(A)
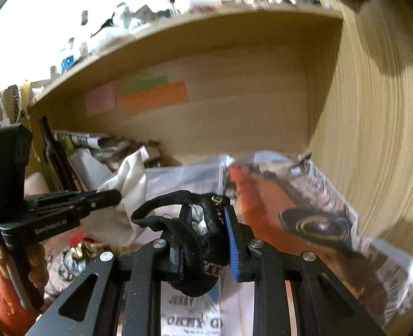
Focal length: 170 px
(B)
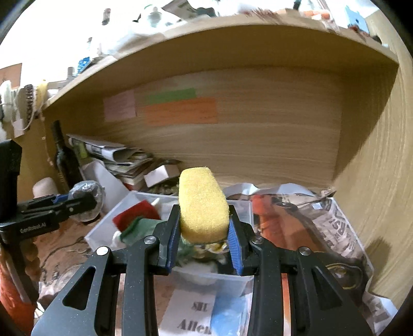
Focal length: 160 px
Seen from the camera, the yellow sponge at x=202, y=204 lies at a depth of 11.4 centimeters.
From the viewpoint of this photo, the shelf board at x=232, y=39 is 14.1 centimeters away.
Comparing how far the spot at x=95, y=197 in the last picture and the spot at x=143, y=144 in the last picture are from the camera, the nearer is the spot at x=95, y=197 in the last picture.
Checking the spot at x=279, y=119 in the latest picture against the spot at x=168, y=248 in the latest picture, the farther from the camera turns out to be the spot at x=279, y=119 in the latest picture.
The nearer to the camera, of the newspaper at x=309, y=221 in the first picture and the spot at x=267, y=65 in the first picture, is the newspaper at x=309, y=221 in the first picture.
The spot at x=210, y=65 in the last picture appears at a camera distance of 27.8 centimeters.
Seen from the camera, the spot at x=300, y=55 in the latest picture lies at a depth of 16.9 centimeters.
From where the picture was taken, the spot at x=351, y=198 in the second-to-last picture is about 20.7 centimeters away.
